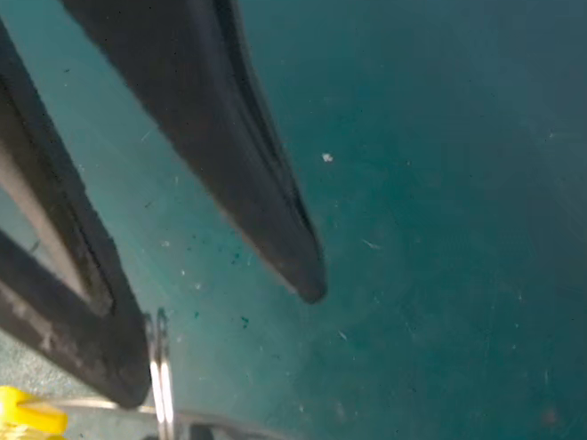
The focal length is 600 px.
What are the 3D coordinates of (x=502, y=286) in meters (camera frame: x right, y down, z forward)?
(0.106, 0.029, 0.362)

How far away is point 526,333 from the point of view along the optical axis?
13.94 inches

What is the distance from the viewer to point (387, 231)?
37.4cm

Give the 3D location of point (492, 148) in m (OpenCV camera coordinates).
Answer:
(0.113, -0.044, 0.388)

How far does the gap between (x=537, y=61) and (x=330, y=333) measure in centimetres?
20.6

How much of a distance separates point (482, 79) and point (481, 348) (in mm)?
155

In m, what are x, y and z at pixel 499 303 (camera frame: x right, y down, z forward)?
(0.103, 0.037, 0.359)

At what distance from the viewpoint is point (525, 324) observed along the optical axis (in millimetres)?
355

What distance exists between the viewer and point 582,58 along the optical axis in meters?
0.41

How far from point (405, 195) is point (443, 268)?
4.4 cm

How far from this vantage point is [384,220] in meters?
0.38

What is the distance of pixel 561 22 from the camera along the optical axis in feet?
1.36

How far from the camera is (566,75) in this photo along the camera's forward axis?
0.40m

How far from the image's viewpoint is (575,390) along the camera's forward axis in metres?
0.34

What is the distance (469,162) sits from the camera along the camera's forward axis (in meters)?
0.39
